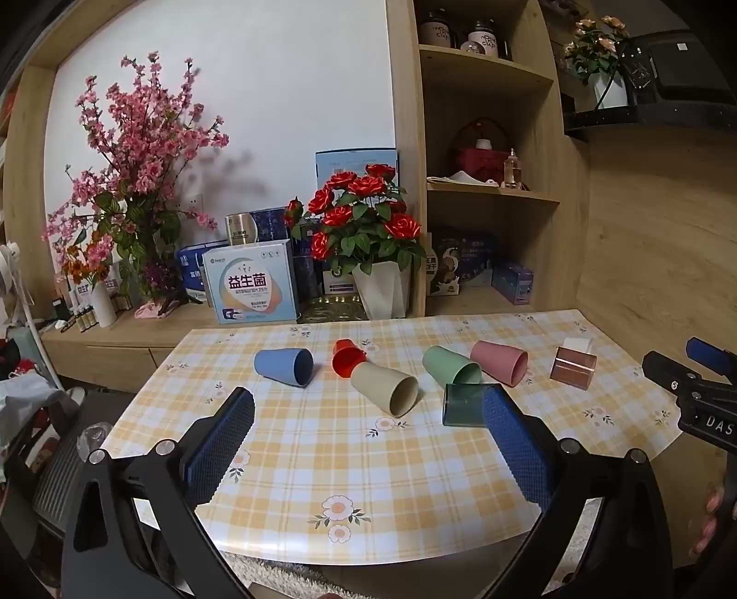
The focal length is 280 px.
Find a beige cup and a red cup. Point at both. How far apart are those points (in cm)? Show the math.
Beige cup: at (392, 390), depth ≈ 41.7 cm
Red cup: at (346, 356), depth ≈ 55.0 cm
Difference across the image ≈ 8.4 cm
Depth difference = 55.0 - 41.7 = 13.3 cm
Total distance = √(difference across the image² + depth difference²) = √(8.4² + 13.3²) = 15.7 cm
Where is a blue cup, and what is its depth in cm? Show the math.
Location: (290, 365)
Opposite edges: (283, 348), (283, 383)
Span in pixels = 383 - 348 = 35 px
Real span ≈ 6.4 cm
Distance = focal length × real span / span in pixels = 280 × 6.4 / 35 = 51.2 cm
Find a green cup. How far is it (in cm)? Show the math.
Location: (449, 367)
Opposite edges: (444, 388), (458, 353)
Span in pixels = √((458 - 444)² + (388 - 353)²) = 38 px
Real span ≈ 6.6 cm
Distance = focal length × real span / span in pixels = 280 × 6.6 / 38 = 48.6 cm
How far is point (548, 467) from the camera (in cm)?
6.0
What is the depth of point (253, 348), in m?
0.649
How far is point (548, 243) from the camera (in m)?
0.720
